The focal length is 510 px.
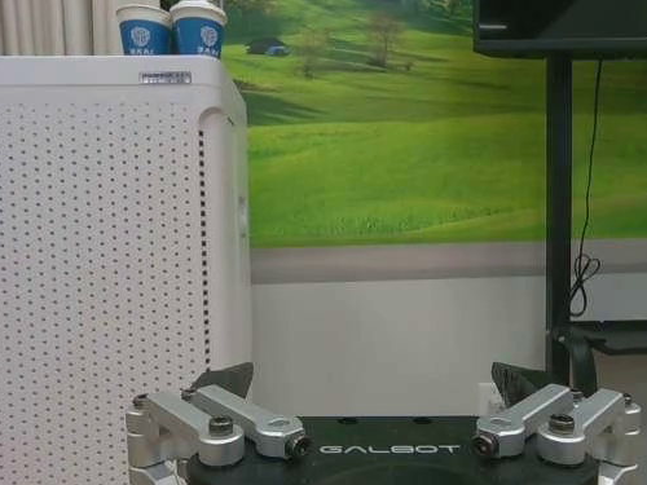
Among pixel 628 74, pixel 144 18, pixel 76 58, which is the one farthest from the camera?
pixel 628 74

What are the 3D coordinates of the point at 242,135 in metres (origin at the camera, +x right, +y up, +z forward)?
(-0.144, 0.193, 0.927)

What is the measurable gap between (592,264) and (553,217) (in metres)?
0.222

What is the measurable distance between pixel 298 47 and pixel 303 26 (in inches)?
1.92

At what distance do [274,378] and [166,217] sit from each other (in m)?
0.621

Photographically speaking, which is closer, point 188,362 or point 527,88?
point 188,362

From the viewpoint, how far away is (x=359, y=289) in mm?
1207

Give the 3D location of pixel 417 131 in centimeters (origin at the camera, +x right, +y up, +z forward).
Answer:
(22.1, 26.1, 119.2)

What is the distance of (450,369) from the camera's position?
1213mm

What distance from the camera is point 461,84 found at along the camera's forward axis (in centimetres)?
118.7

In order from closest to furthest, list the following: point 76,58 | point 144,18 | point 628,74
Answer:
point 76,58
point 144,18
point 628,74

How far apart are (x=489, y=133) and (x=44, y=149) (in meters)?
0.918

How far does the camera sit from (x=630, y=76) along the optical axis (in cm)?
118.4

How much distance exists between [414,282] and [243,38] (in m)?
0.693

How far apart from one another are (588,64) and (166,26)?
0.948 m

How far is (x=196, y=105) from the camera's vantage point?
0.717 m

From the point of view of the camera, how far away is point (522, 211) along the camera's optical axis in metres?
1.197

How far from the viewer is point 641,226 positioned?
47.14 inches

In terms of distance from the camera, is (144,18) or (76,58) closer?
(76,58)

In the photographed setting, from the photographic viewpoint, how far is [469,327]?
1.209 meters

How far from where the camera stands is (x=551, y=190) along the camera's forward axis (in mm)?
1079

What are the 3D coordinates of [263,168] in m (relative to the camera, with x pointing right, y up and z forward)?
(-0.138, 0.171, 1.196)

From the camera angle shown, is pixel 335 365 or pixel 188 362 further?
pixel 335 365
